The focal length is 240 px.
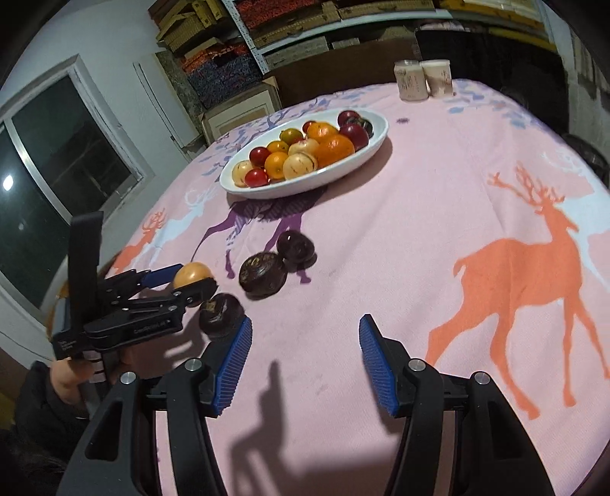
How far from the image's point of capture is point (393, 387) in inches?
2.69

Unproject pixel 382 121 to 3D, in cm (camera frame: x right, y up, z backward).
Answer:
(10.4, 19.0, -27.0)

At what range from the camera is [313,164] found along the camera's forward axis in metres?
0.244

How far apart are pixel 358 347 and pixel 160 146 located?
1668mm

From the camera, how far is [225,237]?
0.278m

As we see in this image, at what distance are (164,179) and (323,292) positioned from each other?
1.555m

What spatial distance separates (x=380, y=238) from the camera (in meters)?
0.188

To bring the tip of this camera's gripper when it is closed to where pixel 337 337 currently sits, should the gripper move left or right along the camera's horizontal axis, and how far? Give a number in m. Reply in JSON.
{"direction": "right", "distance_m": 0.019}

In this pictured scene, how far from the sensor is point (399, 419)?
100mm

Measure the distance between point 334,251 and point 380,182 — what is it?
0.101m

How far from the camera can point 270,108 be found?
121.3cm

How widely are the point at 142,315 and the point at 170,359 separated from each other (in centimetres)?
8.6

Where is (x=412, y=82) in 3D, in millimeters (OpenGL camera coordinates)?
(216, 363, -339)

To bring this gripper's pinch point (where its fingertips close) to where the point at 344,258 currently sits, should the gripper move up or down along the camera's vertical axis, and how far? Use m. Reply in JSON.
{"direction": "up", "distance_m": 0.038}

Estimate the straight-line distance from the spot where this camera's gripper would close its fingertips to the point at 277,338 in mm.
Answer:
48

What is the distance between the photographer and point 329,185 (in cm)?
26.3

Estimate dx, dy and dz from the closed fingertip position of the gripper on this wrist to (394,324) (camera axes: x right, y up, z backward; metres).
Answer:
(0.055, -0.005, -0.009)

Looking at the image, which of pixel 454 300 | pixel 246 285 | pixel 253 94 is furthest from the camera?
pixel 253 94

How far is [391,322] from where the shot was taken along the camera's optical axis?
0.141m

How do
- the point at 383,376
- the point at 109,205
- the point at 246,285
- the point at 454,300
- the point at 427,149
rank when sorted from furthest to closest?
the point at 109,205
the point at 427,149
the point at 246,285
the point at 454,300
the point at 383,376

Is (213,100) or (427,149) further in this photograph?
(213,100)

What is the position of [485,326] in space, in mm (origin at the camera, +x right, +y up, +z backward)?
(110, -41, -109)

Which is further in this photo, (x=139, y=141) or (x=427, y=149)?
(x=139, y=141)

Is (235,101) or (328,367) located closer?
(328,367)

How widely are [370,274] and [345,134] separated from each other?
0.185 meters

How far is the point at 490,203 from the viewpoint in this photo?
15.9 cm

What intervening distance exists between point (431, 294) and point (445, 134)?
0.845ft
